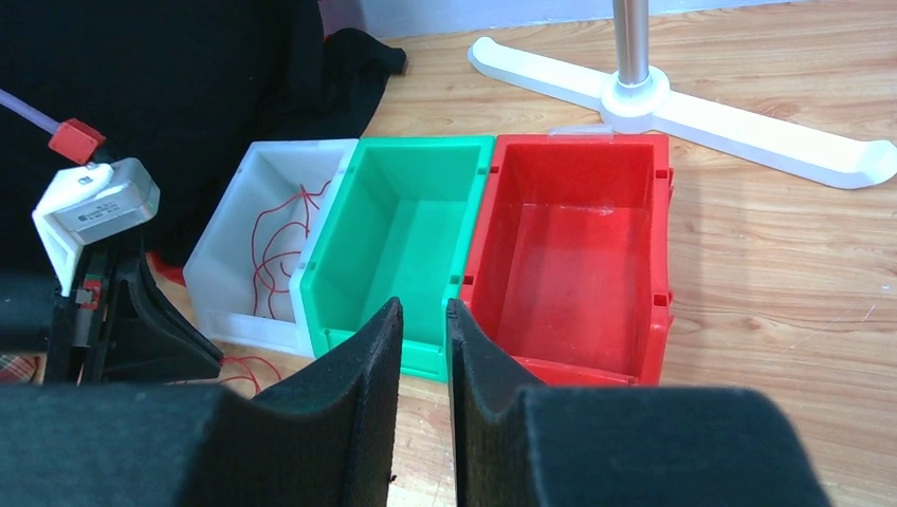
If each half of the frame held a separate inventory, which half's inventory, left or right, would be missing the black cloth at column 195, row 78? right
To keep the white bin at column 285, row 164 in view, which half of the photo should you cover, the left or right? right
Going by the picture, should the black cloth at column 195, row 78 be shifted left or right to make it less off-centre? right
